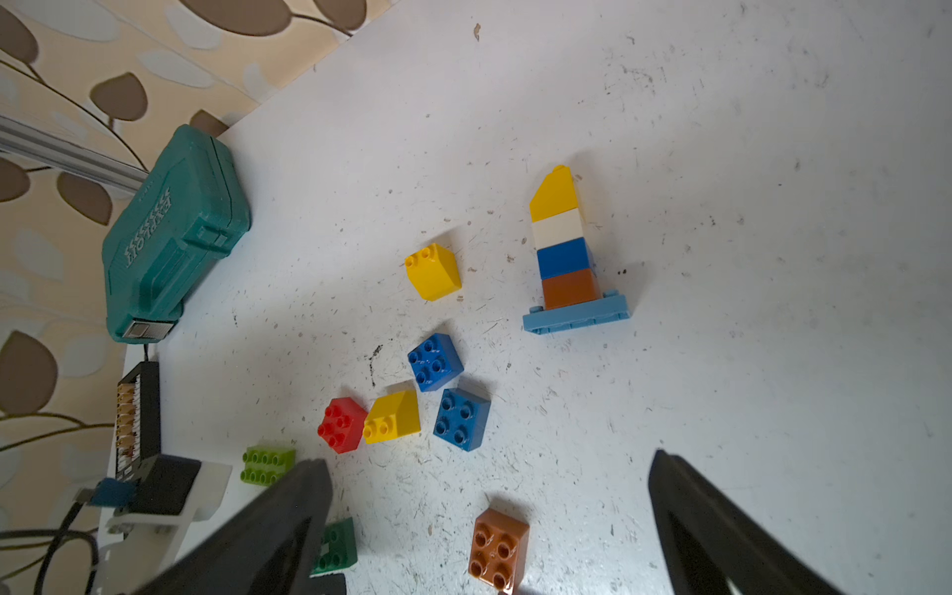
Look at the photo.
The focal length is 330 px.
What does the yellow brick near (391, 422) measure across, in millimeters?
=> About 42 millimeters.
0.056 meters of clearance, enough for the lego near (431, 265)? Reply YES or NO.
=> YES.
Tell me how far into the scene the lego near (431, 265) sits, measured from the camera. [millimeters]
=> It's roughly 264 millimeters from the lens.
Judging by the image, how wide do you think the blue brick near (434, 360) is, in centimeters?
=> 3.6 centimeters wide.
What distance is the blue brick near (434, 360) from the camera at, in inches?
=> I'd say 9.9 inches.
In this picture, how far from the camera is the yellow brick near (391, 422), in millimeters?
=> Looks like 253 millimeters.
